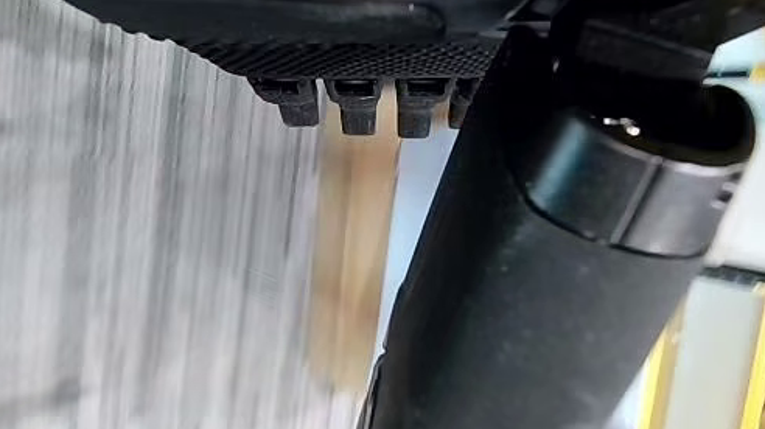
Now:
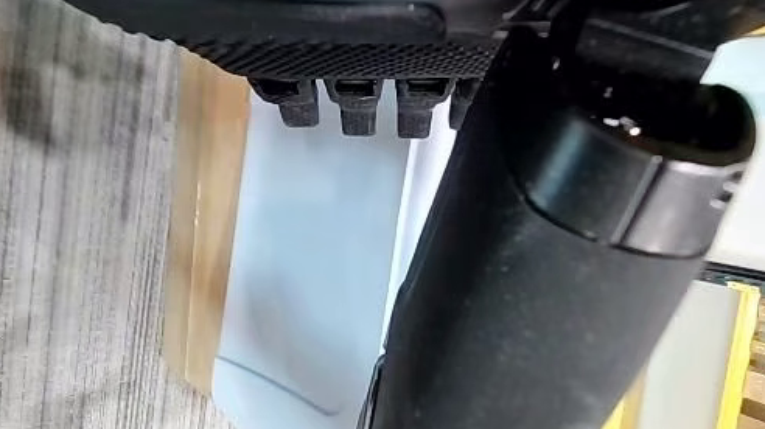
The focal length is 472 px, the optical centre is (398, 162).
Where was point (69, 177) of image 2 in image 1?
[255, 226]
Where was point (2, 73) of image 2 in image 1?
[218, 154]
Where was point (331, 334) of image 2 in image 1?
hidden
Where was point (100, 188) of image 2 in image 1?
[273, 232]
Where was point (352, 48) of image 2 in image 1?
on the gripper
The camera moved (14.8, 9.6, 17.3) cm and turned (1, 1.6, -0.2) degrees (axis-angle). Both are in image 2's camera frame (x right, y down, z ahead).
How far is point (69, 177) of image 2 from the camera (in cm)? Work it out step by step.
Same point in image 1: (255, 226)
Lens distortion: small
Without the rotation = (255, 226) rotated by (-1, -1.6, 0.2) degrees = (240, 234)
Parallax in x = 240 - 69 = 171 px
Pixels from centre = 240 - 398 = -158 px
Depth = (focal length * move right - pixels from centre * move ahead) / parallax = (472 * 14.8 - (-158) * 17.3) / 171 = (6985.6 - (-2733.4)) / 171 = 9719 / 171 = 56.8 cm
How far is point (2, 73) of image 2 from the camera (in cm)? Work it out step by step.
Same point in image 1: (218, 154)
Lens distortion: small
Without the rotation = (218, 154) rotated by (-1, -1.6, 0.2) degrees = (203, 162)
Parallax in x = 203 - 2 = 201 px
Pixels from centre = 203 - 398 = -195 px
Depth = (focal length * move right - pixels from centre * move ahead) / parallax = (472 * 14.8 - (-195) * 17.3) / 201 = (6985.6 - (-3373.5)) / 201 = 10359.1 / 201 = 51.5 cm
